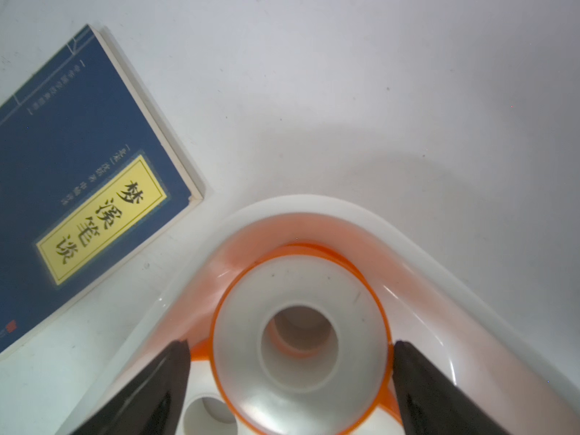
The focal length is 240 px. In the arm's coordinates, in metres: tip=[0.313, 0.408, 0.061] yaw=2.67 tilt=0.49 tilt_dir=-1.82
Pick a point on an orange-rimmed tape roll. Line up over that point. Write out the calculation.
Orange-rimmed tape roll: at (296, 278)
Spot straight below the gripper: (288, 344)
Offset right in the picture ≈ 0.004 m
Offset up in the picture ≈ 0.028 m
Picture right, in the arm's axes = (cos(yaw), sin(yaw)) = (cos(2.67), sin(2.67)) = (-0.891, 0.454)
Picture up, in the arm's axes = (-sin(yaw), cos(yaw)) = (-0.454, -0.891)
Move = offset right * picture right + offset up * picture up = 0.004 * (-0.891, 0.454) + 0.028 * (-0.454, -0.891) = (-0.016, -0.023) m
Goal = tip + move = (0.313, 0.408) + (-0.016, -0.023) = (0.297, 0.385) m
Distance to move = sqrt((-0.016)^2 + (-0.023)^2) = 0.028 m
Lined up before moving (within 0.02 m)? 0.028 >= 0.02, so no
